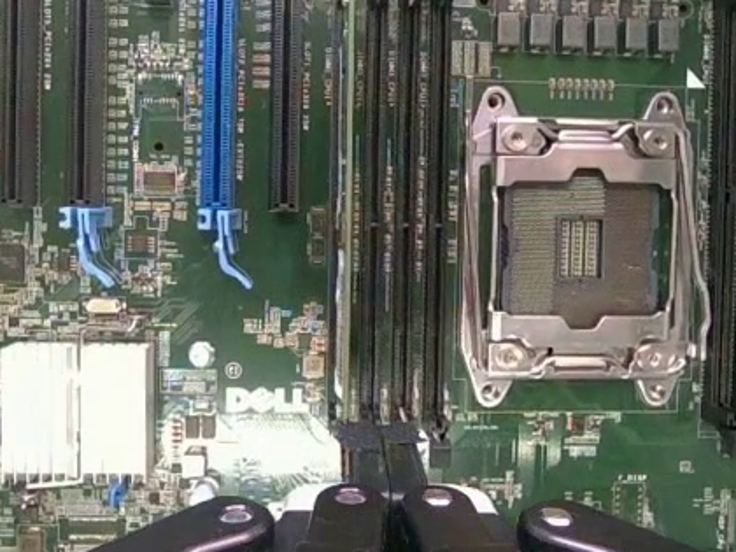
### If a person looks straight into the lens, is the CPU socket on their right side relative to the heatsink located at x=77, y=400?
no

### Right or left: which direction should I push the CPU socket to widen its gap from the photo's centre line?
right

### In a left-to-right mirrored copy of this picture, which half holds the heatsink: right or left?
right

